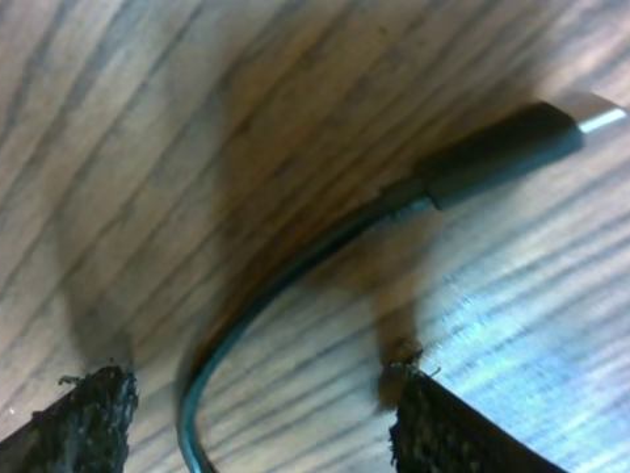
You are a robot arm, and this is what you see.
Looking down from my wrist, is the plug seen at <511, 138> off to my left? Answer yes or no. No
